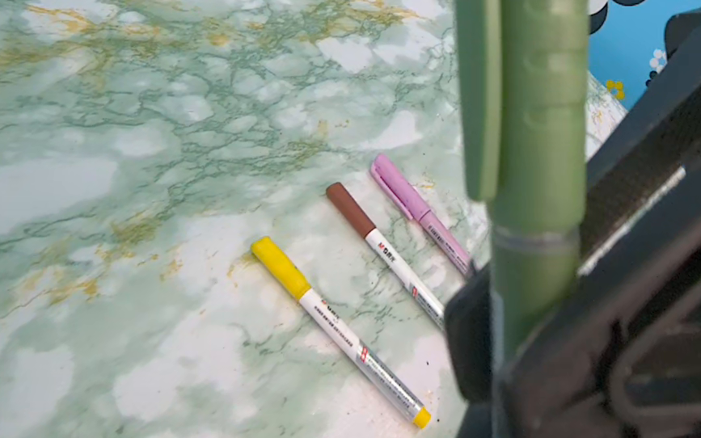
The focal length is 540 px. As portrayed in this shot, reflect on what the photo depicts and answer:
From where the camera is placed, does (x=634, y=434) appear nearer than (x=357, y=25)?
Yes

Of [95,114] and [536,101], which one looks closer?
[536,101]

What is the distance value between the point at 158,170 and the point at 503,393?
34.4 centimetres

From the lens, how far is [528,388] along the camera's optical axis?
6.3 centimetres

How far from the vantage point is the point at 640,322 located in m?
0.06

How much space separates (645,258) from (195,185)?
0.35 m

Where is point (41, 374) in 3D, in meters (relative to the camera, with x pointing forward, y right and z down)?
(0.315, -0.126, 0.058)

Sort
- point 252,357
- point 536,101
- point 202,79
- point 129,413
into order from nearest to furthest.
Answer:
point 536,101
point 129,413
point 252,357
point 202,79

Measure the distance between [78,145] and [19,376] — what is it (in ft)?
0.40

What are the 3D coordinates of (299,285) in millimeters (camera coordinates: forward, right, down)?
(359, -24, 34)

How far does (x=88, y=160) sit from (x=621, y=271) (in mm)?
359

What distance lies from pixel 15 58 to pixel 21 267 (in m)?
0.13

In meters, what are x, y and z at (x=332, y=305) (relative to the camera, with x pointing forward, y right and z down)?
(0.369, -0.005, 0.047)

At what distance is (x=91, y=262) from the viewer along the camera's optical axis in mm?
345

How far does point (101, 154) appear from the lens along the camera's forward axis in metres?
0.38

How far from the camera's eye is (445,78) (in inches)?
20.54

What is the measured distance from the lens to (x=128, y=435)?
311 mm

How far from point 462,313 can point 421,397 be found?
286 millimetres

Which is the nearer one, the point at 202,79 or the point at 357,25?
the point at 202,79

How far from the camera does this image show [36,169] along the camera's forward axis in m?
0.36

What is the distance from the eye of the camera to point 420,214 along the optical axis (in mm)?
415

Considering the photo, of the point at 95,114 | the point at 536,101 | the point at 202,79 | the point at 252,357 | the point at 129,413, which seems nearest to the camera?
the point at 536,101

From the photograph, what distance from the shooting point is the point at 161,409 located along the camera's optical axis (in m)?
0.32
